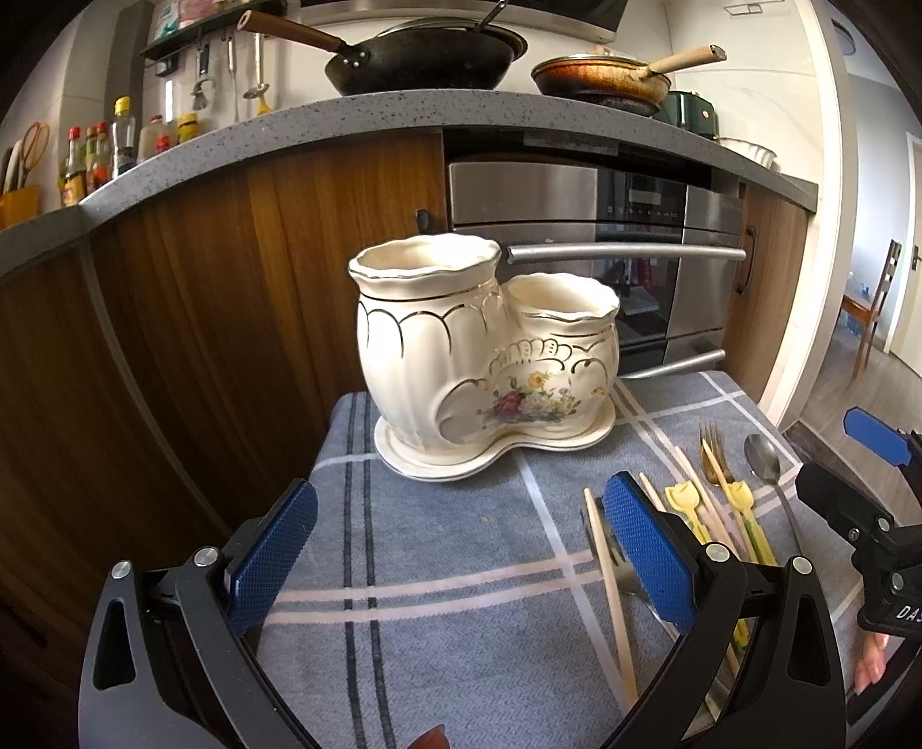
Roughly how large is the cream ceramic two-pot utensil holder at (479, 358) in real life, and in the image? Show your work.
Real size ≈ 14.4 cm
Edge pixels: (478, 236), (504, 453)
Size in pixels = sqrt((504 - 478)^2 + (453 - 236)^2) = 219 px
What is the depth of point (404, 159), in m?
0.325
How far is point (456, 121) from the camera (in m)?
0.292
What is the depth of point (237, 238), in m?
0.311
